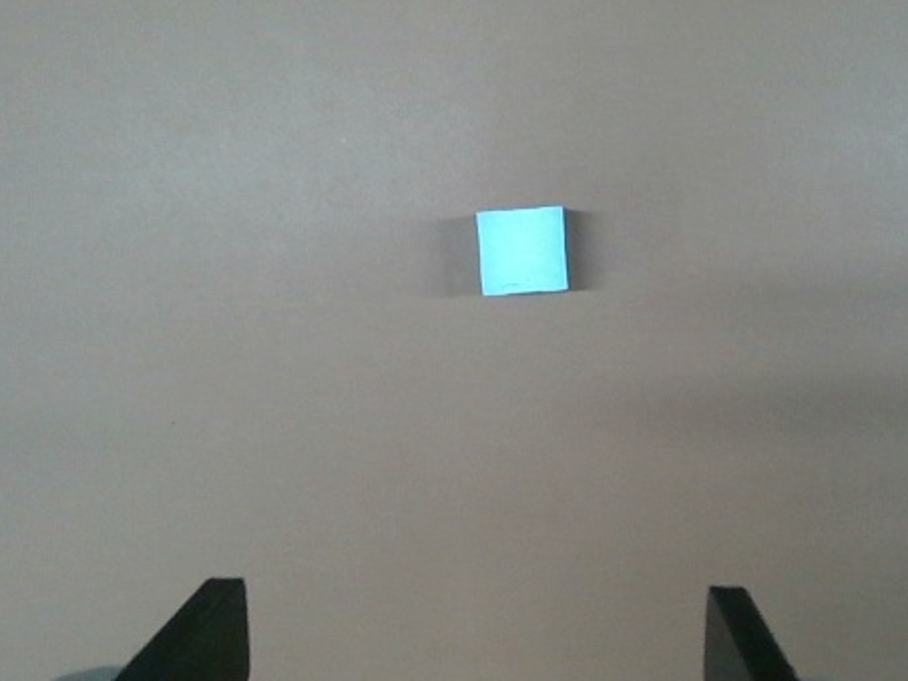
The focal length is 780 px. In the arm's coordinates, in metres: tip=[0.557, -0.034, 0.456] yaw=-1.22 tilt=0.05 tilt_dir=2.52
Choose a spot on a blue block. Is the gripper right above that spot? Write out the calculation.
Blue block: pixel (523, 242)
Spot straight below the gripper: (535, 348)
Error right in the image ≈ -0.006 m
Error up in the image ≈ 0.084 m
Image right, in the arm's axes = (cos(yaw), sin(yaw)) = (cos(-1.22), sin(-1.22)) = (0.344, -0.939)
Image up, in the arm's axes = (-sin(yaw), cos(yaw)) = (0.939, 0.344)
Move = error right × image right + error up × image up = -0.006 × (0.344, -0.939) + 0.084 × (0.939, 0.344) = (0.077, 0.035) m
Goal = tip + move = (0.557, -0.034) + (0.077, 0.035) = (0.634, 0.001) m
Length of the move = √(0.077² + 0.035²) = 0.085 m
Lined up (within 0.02 m)? 0.085 ≥ 0.02, so no
